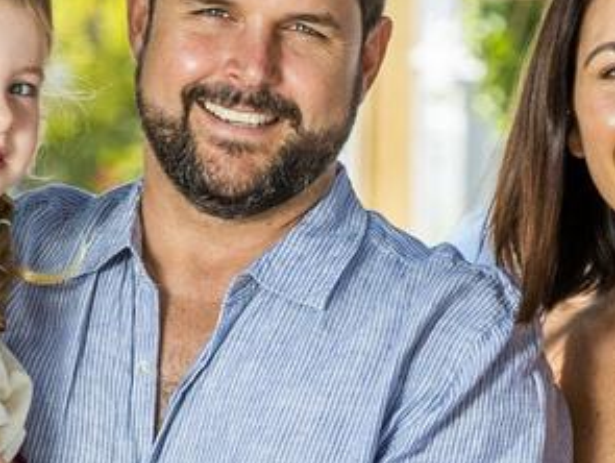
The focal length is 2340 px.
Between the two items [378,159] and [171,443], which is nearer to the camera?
[171,443]

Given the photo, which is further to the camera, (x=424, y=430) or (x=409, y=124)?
(x=409, y=124)

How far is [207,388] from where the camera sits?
3.02m

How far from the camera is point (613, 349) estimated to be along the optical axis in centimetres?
323

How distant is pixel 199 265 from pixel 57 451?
33cm

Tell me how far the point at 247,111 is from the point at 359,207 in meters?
0.24

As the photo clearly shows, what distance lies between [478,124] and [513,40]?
89 centimetres

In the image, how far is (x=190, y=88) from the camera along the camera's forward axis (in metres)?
3.07

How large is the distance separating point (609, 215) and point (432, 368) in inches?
19.0

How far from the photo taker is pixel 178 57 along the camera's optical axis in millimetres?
3079

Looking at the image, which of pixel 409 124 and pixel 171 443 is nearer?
pixel 171 443

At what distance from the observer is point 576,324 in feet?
10.9

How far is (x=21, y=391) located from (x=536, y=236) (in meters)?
0.80

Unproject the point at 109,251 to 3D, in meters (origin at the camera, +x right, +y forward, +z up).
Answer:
(-0.27, 3.15, -0.03)

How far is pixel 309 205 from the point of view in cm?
316

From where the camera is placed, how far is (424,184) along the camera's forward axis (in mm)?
13681

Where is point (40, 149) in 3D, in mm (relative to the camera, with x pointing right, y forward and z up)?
(-343, 3022, 106)

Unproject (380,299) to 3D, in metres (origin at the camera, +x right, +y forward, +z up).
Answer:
(0.09, 3.04, -0.09)

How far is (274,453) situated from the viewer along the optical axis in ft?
9.72

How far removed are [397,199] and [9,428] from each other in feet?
39.2

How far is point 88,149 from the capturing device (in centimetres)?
2589
